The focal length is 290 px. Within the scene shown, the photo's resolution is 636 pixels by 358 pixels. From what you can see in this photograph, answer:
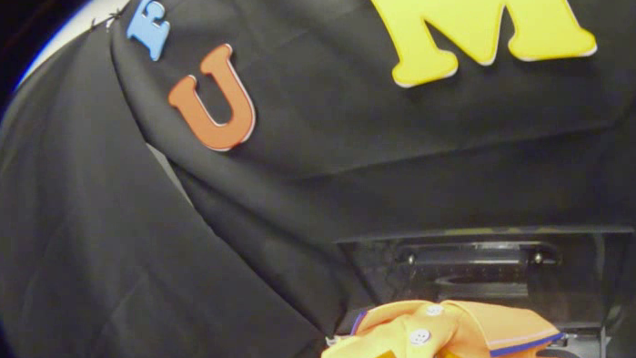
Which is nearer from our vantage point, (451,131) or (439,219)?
(451,131)

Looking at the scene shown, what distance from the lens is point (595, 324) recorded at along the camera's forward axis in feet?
0.658

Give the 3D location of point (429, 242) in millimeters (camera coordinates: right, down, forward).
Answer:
(120, 79, 295)

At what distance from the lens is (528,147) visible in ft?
1.509

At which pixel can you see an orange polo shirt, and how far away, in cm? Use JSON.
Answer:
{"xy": [448, 339], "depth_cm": 10.6}

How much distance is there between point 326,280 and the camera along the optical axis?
1.079 m

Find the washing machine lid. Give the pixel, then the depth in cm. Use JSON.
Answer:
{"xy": [493, 266], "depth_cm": 24.7}

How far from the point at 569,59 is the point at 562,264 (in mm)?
405

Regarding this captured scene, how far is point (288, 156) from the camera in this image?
2.424ft

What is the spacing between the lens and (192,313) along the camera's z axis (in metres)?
0.852

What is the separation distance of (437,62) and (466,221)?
0.444m

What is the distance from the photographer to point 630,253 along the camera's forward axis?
15.1cm

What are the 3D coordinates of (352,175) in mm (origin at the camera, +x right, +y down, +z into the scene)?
(82, -10, 697)

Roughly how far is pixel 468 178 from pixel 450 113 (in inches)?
6.91

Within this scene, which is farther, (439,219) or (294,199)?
(294,199)

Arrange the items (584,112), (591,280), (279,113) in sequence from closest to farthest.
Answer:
(591,280), (584,112), (279,113)

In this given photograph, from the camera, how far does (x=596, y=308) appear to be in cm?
19.4

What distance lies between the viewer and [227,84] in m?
0.673

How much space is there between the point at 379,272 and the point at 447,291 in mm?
97
